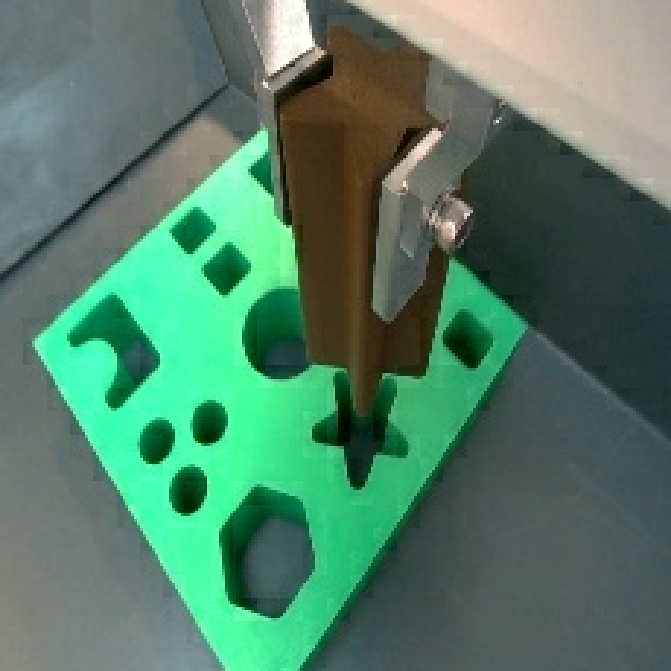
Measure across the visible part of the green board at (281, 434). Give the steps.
Real span ≈ 23.9 cm
Edge pixels: (85, 293), (402, 521)
Span in pixels = √((402 - 85)² + (521 - 293)²) = 390 px
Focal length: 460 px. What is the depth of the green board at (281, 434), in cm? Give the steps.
Depth = focal length · real span / span in pixels = 460 · 23.9 / 390 = 28.2 cm
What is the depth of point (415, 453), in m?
0.26
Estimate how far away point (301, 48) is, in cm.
13.4
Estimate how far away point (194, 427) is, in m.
0.28
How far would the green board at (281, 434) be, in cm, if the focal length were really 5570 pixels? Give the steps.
Depth = focal length · real span / span in pixels = 5570 · 23.9 / 390 = 341.3 cm
